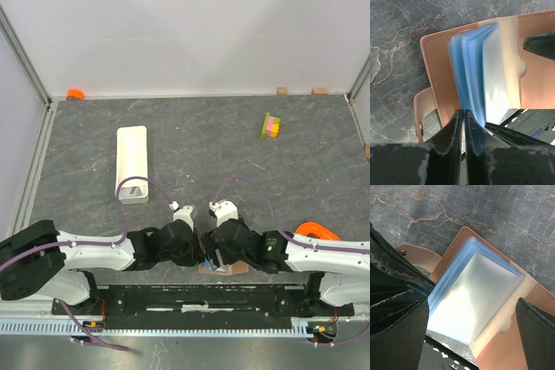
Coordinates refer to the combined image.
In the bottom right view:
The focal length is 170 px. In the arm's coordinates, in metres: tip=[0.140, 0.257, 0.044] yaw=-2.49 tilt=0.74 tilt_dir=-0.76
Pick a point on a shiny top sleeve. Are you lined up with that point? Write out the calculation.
Shiny top sleeve: at (473, 293)
Going straight down, the gripper lands at: (474, 297)
Offset right in the picture ≈ 0.000 m
Offset up in the picture ≈ 0.005 m
Picture right, in the arm's axes = (cos(yaw), sin(yaw)) = (cos(-2.49), sin(-2.49)) = (-0.795, -0.606)
Picture up, in the arm's axes = (-sin(yaw), cos(yaw)) = (0.606, -0.795)
Move = offset right × picture right + offset up × picture up = 0.000 × (-0.795, -0.606) + 0.005 × (0.606, -0.795) = (0.003, -0.004) m
Target = tip + move = (0.140, 0.257) + (0.003, -0.004) = (0.143, 0.253) m
Distance to move = √(0.003² + (-0.004)²) = 0.005 m
Lined up (within 0.02 m)? 0.005 < 0.02, so yes
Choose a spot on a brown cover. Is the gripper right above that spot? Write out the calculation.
Brown cover: at (501, 353)
Going straight down, the gripper lands at: (474, 297)
Offset right in the picture ≈ 0.027 m
Offset up in the picture ≈ -0.057 m
Picture right, in the arm's axes = (cos(yaw), sin(yaw)) = (cos(-2.49), sin(-2.49)) = (-0.795, -0.606)
Picture up, in the arm's axes = (-sin(yaw), cos(yaw)) = (0.606, -0.795)
Move = offset right × picture right + offset up × picture up = 0.027 × (-0.795, -0.606) + (-0.057) × (0.606, -0.795) = (-0.056, 0.029) m
Target = tip + move = (0.140, 0.257) + (-0.056, 0.029) = (0.084, 0.286) m
Distance to move = √((-0.056)² + 0.029²) = 0.063 m
Lined up (within 0.02 m)? 0.063 ≥ 0.02, so no
